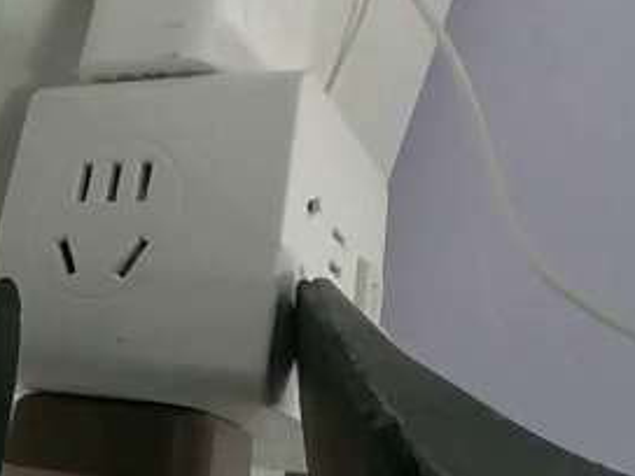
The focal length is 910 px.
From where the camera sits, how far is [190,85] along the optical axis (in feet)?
0.535

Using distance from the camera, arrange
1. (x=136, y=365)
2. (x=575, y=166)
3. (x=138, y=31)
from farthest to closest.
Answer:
1. (x=575, y=166)
2. (x=138, y=31)
3. (x=136, y=365)

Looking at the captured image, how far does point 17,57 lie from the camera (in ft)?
0.582

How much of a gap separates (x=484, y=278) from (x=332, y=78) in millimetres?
365

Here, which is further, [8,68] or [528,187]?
[528,187]

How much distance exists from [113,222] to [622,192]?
0.640m

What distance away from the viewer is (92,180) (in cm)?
16.0

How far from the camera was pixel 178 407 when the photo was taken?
150 mm

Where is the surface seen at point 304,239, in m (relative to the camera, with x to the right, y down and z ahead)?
(-0.002, 0.000, 0.154)

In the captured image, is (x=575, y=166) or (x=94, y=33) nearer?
(x=94, y=33)

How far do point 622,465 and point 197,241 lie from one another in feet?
2.143

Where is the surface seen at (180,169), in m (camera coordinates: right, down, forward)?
(-0.024, -0.012, 0.156)

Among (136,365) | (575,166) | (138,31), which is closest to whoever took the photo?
(136,365)

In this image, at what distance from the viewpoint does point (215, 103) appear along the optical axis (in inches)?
6.30

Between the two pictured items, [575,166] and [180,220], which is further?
[575,166]

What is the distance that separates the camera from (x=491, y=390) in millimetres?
750

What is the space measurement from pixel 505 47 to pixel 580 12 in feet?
0.208

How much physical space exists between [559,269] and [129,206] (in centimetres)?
62.6

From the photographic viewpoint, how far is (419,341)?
76.0 centimetres

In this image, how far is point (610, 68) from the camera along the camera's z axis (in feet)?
2.422

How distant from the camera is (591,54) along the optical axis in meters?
0.741

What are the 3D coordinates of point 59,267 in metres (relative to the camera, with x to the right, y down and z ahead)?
(-0.045, 0.005, 0.155)

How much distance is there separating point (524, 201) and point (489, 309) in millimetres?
90
